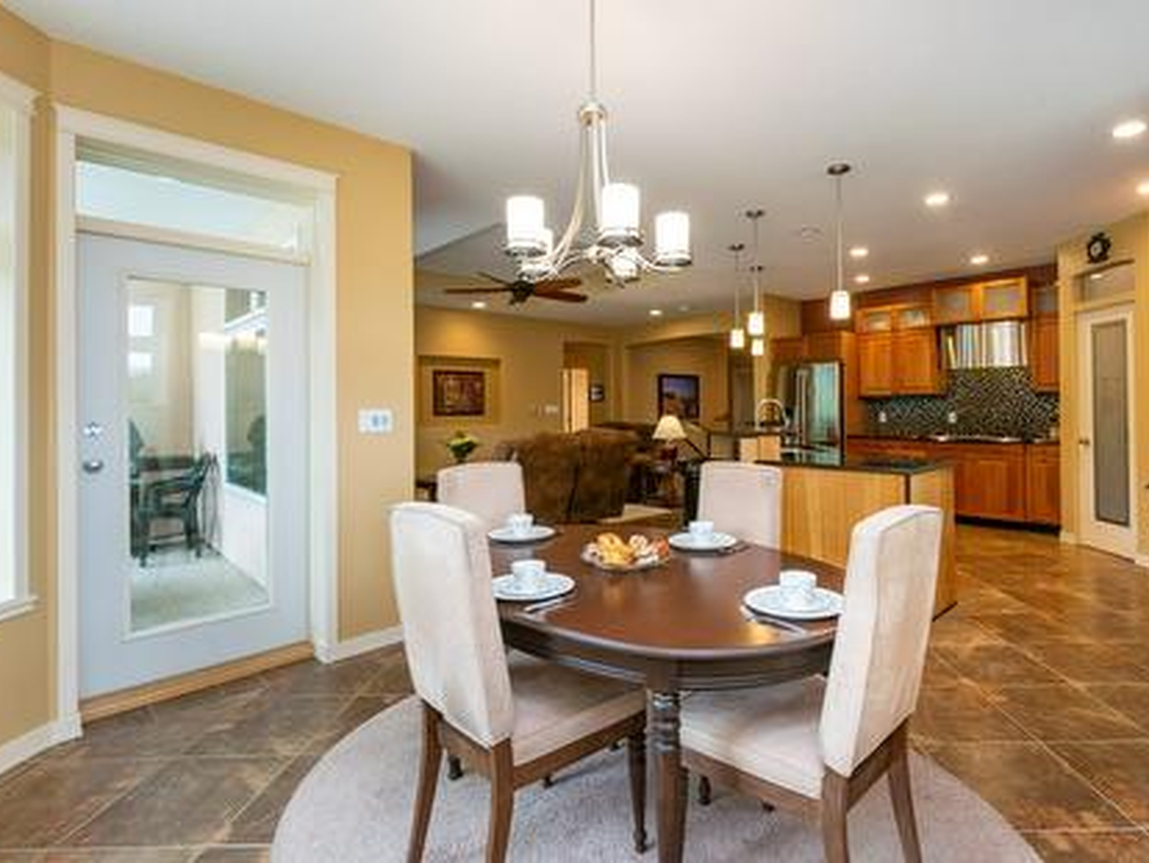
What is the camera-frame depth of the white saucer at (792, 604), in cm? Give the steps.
Opposite edges: (742, 599), (842, 606)
Actual span parallel to the image plane ≈ 25.6 cm
Apparent span = sqrt((842 - 742)^2 + (606 - 599)^2) = 100 px
Focal length ≈ 640 px
Depth = focal length * actual span / apparent span = 640 * 25.6 / 100 = 163.8 cm
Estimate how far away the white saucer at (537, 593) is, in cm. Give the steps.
Opposite edges: (492, 588), (575, 584)
Actual span parallel to the image plane ≈ 23.2 cm
Apparent span = sqrt((575 - 492)^2 + (588 - 584)^2) = 83 px
Depth = focal length * actual span / apparent span = 640 * 23.2 / 83 = 178.9 cm
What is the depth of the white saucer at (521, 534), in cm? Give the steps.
Opposite edges: (487, 535), (556, 531)
Actual span parallel to the image plane ≈ 26.5 cm
Apparent span = sqrt((556 - 487)^2 + (535 - 531)^2) = 69 px
Depth = focal length * actual span / apparent span = 640 * 26.5 / 69 = 245.8 cm
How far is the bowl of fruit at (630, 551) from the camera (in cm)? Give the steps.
Opposite edges: (582, 549), (669, 555)
Actual span parallel to the image plane ≈ 28.8 cm
Apparent span = sqrt((669 - 582)^2 + (555 - 549)^2) = 87 px
Depth = focal length * actual span / apparent span = 640 * 28.8 / 87 = 211.9 cm
